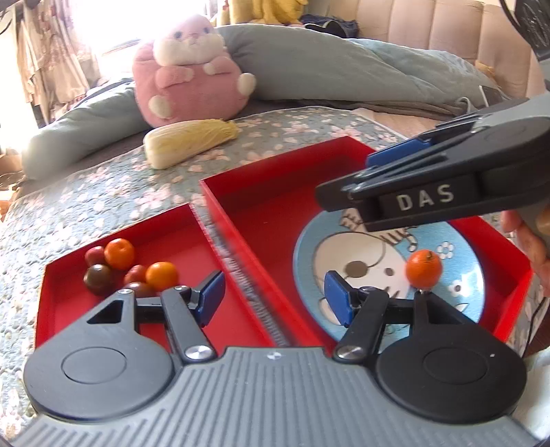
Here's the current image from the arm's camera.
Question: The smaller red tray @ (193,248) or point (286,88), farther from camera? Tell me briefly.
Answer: Point (286,88).

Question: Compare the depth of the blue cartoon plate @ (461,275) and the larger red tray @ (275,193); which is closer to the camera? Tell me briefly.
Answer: Going with the blue cartoon plate.

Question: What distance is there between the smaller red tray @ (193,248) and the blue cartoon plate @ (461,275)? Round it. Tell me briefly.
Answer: 31 cm or so.

